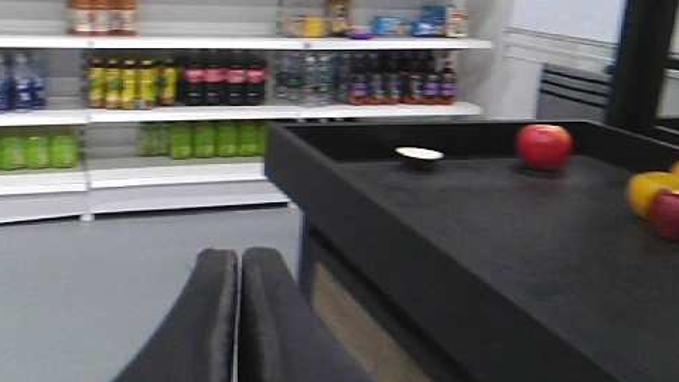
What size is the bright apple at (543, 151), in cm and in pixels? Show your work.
Real span ≈ 8.1 cm
Endpoints: (543, 125), (543, 169)
Span in pixels = 169 − 125 = 44 px
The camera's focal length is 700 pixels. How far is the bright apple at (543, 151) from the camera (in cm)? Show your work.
Distance from the camera = focal length × real span / span in pixels = 700 × 8.1 / 44 = 128.9 cm
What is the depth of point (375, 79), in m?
3.07
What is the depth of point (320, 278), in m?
1.20
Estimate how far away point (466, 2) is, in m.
3.37
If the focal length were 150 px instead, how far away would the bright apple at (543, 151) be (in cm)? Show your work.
Distance from the camera = focal length × real span / span in pixels = 150 × 8.1 / 44 = 27.6 cm
